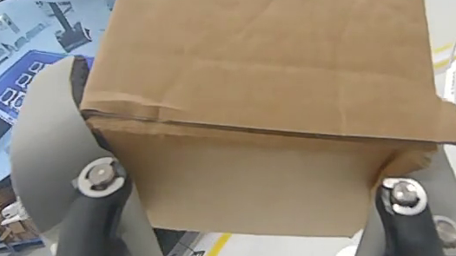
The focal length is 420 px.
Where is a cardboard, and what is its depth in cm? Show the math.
Position in the image: (261, 75)
Edge pixels: (96, 56), (433, 74)
Apparent size = sqrt((433 - 96)^2 + (74 - 56)^2) = 337 px
True size ≈ 7.8 cm
Depth = focal length * true size / apparent size = 420 * 7.8 / 337 = 9.7 cm
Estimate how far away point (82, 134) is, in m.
0.089
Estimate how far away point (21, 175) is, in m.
0.086
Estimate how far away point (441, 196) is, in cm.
9.3
